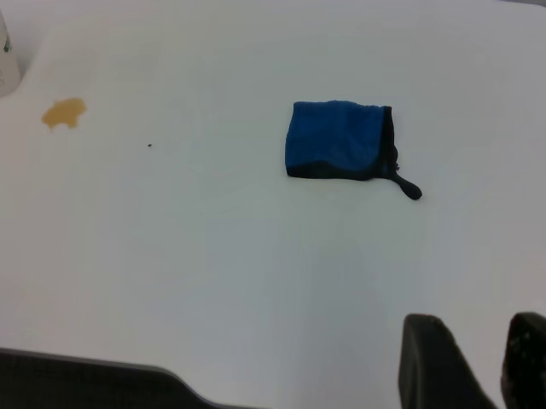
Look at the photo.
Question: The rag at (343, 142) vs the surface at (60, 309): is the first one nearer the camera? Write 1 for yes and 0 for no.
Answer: 0

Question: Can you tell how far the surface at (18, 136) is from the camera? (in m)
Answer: 0.600

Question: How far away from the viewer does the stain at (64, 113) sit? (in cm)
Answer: 62.0

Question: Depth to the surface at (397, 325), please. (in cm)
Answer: 48.7

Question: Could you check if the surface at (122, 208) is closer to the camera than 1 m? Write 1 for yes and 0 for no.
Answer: 1

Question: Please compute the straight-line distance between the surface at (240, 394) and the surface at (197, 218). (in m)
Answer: 0.185

